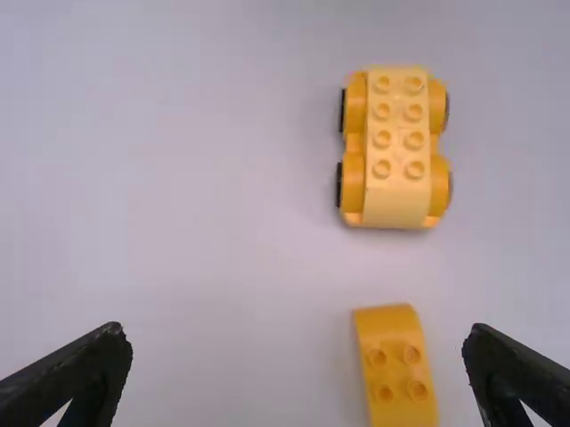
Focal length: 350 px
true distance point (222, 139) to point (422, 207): 13.5 cm
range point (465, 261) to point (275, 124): 14.5 cm
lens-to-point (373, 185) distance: 17.5 cm
